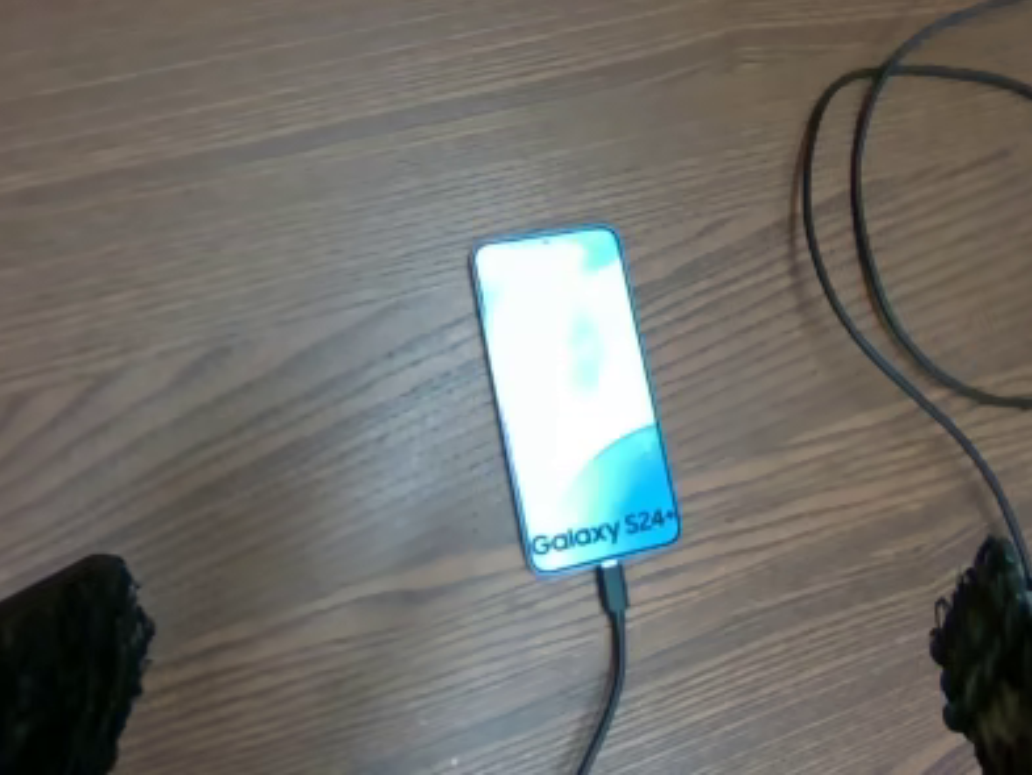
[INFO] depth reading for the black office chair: No black office chair visible
